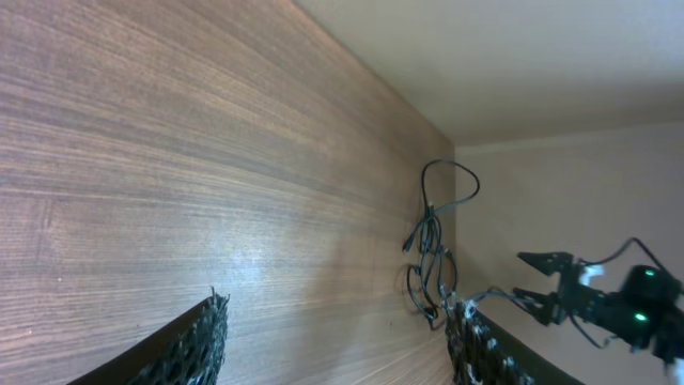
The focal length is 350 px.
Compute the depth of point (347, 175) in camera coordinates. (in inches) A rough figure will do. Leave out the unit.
21
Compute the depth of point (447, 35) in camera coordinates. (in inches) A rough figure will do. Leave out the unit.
20
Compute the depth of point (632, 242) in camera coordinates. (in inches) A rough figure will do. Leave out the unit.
31
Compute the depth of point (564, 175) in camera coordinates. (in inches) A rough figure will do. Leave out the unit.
34
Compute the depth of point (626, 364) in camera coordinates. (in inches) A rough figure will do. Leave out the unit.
30
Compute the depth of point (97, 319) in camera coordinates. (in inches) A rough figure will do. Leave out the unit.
10
